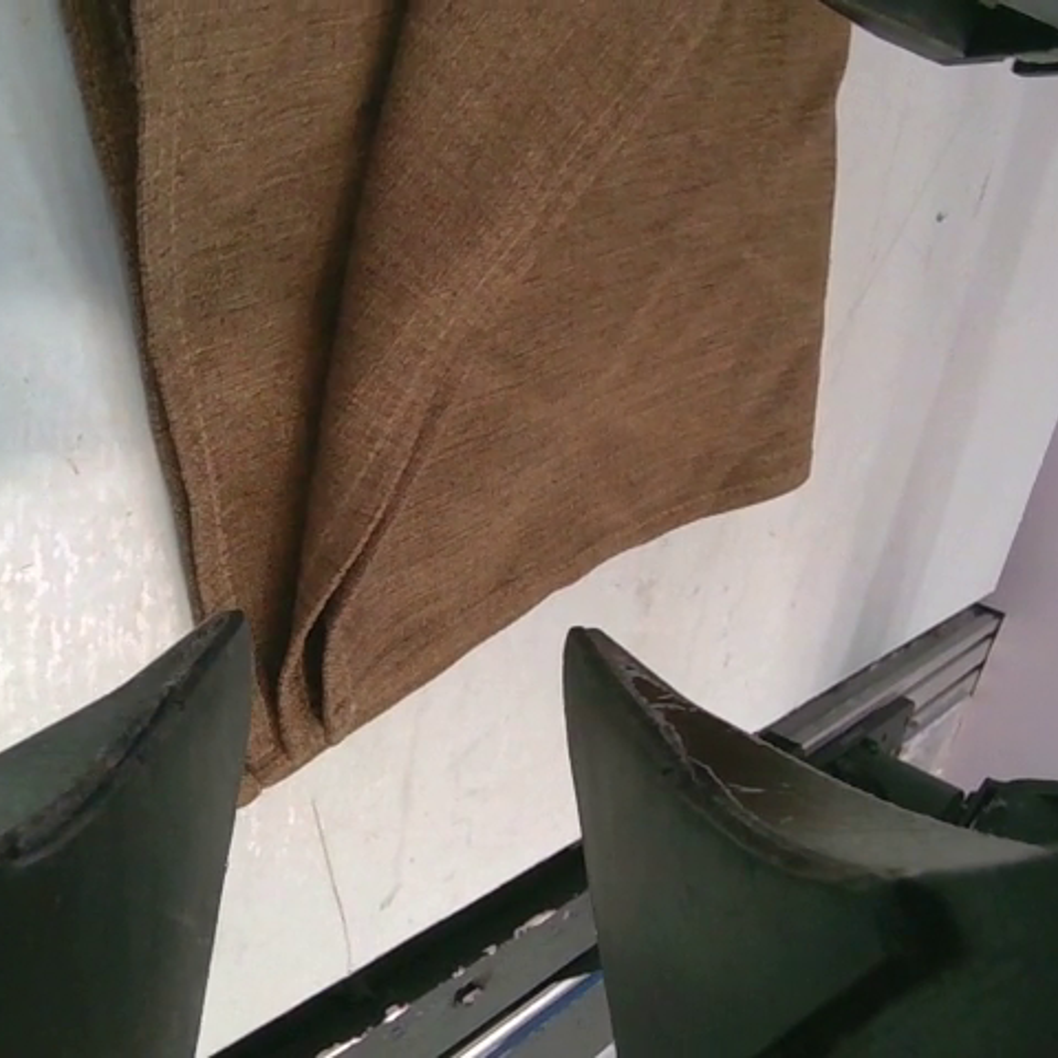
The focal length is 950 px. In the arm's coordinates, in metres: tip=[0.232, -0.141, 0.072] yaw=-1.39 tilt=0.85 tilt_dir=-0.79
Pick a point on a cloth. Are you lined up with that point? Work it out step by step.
Cloth: pixel (477, 203)
Spot straight below the gripper: (200, 530)
Gap right in the picture ≈ 0.067 m
Gap up in the picture ≈ 0.058 m
Picture right, in the arm's axes = (cos(yaw), sin(yaw)) = (cos(-1.39), sin(-1.39)) = (0.180, -0.984)
Picture up, in the arm's axes = (-sin(yaw), cos(yaw)) = (0.984, 0.180)
Move = gap right × picture right + gap up × picture up = 0.067 × (0.180, -0.984) + 0.058 × (0.984, 0.180) = (0.069, -0.055) m
Goal = tip + move = (0.232, -0.141) + (0.069, -0.055) = (0.301, -0.196) m
Length of the move = √(0.069² + (-0.055)²) = 0.088 m
Lined up (within 0.02 m)? 0.088 ≥ 0.02, so no
